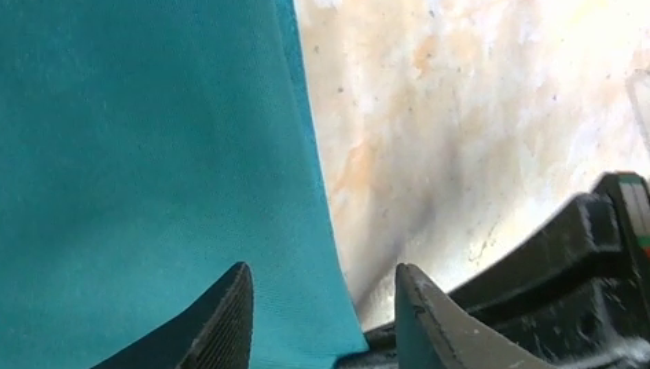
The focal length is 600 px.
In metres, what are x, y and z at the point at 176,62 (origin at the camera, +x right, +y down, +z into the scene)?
(-0.039, -0.032, 0.157)

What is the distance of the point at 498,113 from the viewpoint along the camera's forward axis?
26.7 cm

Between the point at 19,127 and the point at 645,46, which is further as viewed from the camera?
the point at 645,46

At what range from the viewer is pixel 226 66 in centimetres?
16.6

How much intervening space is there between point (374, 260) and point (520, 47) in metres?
0.11

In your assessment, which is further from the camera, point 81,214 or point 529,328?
point 529,328

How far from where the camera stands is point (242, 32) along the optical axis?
0.17 meters

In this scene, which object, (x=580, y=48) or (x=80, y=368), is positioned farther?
(x=580, y=48)

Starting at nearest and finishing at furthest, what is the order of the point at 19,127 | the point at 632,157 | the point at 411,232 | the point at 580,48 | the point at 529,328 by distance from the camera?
the point at 19,127 → the point at 529,328 → the point at 411,232 → the point at 580,48 → the point at 632,157

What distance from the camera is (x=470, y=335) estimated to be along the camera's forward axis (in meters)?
0.10

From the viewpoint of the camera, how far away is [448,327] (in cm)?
10.0

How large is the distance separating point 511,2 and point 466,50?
0.03 meters

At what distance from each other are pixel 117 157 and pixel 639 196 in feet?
0.51

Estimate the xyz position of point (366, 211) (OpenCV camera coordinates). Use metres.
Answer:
(0.016, 0.011, 0.232)

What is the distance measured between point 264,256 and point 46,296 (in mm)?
68

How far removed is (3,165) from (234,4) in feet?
0.23

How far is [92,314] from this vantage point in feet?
0.55

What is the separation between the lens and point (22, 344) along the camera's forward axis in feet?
0.51

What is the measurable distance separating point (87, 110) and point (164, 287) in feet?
0.20

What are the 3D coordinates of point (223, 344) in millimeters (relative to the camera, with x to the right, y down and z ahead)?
(-17, 27, 100)

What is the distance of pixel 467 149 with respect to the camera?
26.2 centimetres

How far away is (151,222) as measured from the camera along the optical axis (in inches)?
6.67

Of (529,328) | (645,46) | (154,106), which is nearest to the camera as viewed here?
(154,106)
